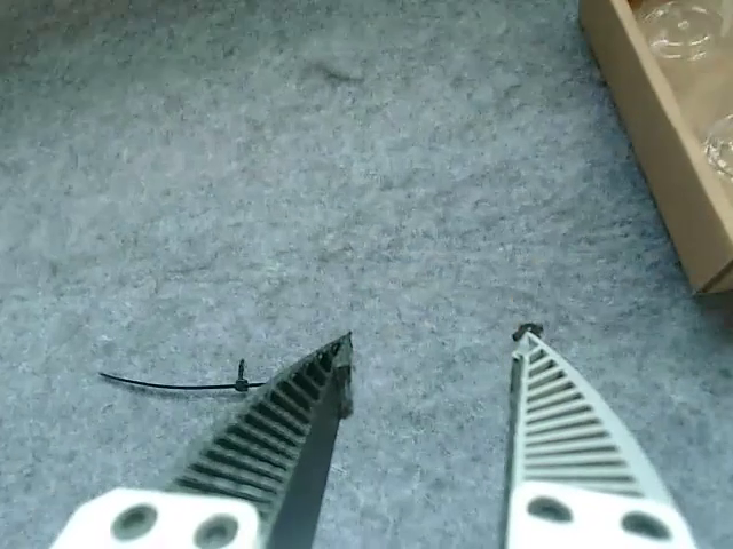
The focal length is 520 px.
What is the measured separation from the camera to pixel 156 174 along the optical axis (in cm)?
28.3

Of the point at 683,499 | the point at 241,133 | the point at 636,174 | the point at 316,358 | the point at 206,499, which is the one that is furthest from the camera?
the point at 241,133

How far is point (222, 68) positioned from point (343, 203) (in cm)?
12.2

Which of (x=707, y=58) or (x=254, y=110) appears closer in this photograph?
(x=707, y=58)

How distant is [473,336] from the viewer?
0.211 meters

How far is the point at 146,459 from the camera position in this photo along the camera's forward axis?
0.226m

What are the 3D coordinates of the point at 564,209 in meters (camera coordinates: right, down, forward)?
(0.085, -0.027, 0.221)

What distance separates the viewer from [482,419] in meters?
0.199

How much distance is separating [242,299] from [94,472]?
99 millimetres

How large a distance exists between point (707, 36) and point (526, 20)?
0.081m

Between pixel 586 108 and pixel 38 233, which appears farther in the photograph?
pixel 38 233

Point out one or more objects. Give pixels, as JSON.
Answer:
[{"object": "thin black cable tie", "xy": [174, 387]}]

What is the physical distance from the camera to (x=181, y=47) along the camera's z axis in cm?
31.5

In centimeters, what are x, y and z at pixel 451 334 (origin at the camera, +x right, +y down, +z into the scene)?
(3.6, 2.5, 21.3)

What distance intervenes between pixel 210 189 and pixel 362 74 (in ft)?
0.329

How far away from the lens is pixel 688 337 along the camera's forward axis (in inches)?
7.57

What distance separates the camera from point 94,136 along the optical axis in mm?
305

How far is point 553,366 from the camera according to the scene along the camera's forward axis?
0.113 metres
